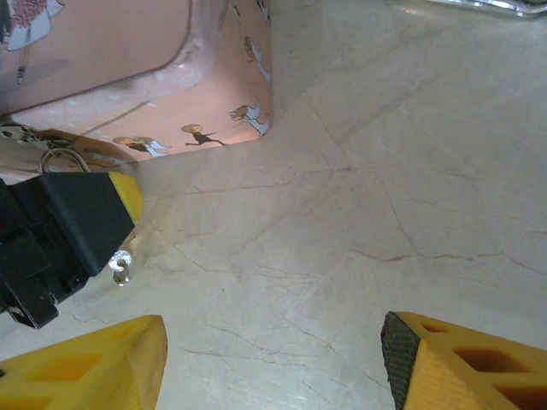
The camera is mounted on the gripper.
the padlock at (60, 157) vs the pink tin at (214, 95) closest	The pink tin.
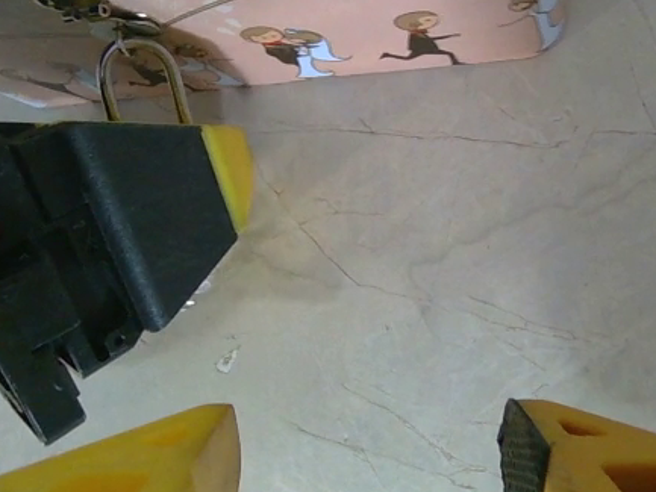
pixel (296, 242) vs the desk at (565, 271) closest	The desk at (565, 271).
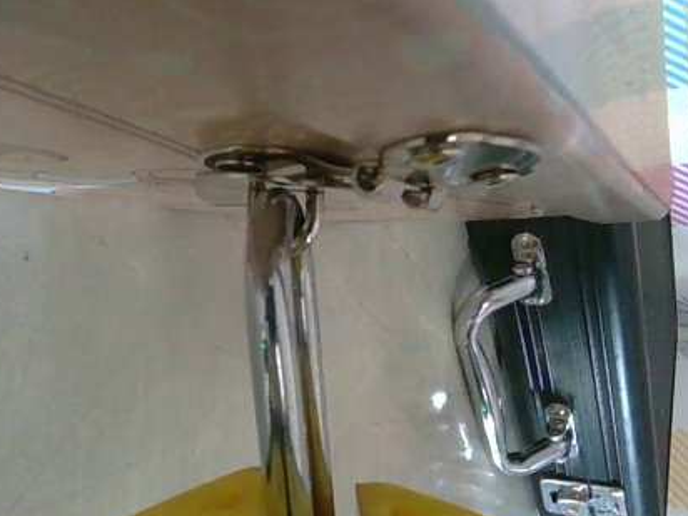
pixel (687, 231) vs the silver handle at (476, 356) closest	The silver handle at (476, 356).
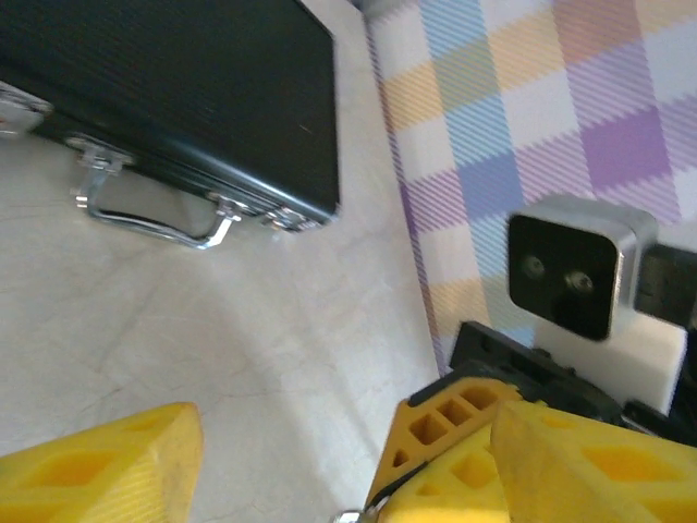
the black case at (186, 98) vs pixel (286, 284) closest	The black case at (186, 98).
